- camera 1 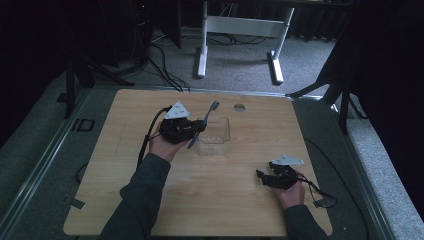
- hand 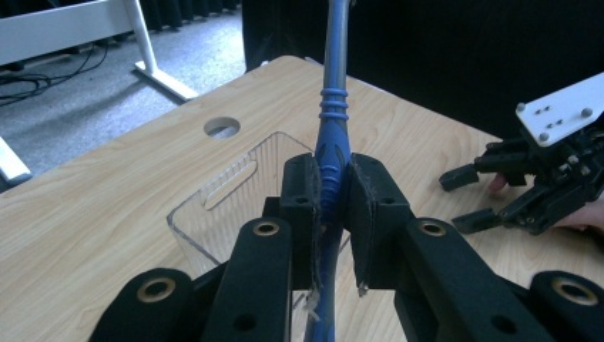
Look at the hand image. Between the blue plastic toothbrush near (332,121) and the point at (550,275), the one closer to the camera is the point at (550,275).
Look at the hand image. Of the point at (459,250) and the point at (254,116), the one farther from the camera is the point at (254,116).
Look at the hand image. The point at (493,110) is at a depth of 1.131 meters.
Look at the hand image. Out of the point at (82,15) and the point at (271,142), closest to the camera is the point at (271,142).
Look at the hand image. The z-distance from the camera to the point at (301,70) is 0.565 meters.
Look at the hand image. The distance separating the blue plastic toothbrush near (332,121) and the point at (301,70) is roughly 0.489 meters.
